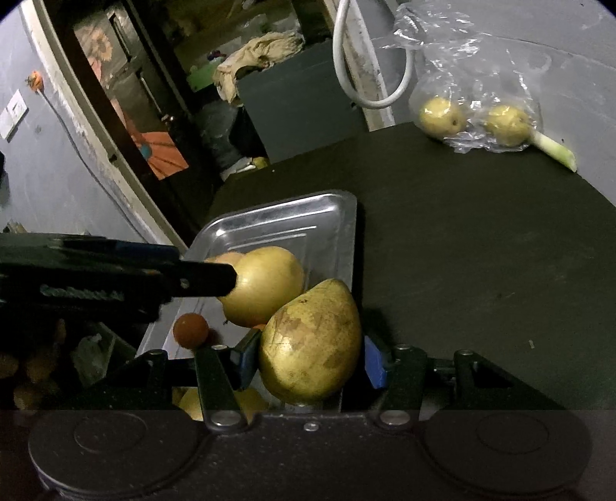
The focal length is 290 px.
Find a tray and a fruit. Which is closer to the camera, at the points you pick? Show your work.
Tray: at (315, 227), depth: about 29.7 cm
Fruit: at (311, 343), depth: about 11.9 cm
Comparison: 11.9 < 29.7
Answer: fruit
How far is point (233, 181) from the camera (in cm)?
46.4
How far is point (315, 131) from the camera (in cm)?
104.9
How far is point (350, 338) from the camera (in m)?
0.125
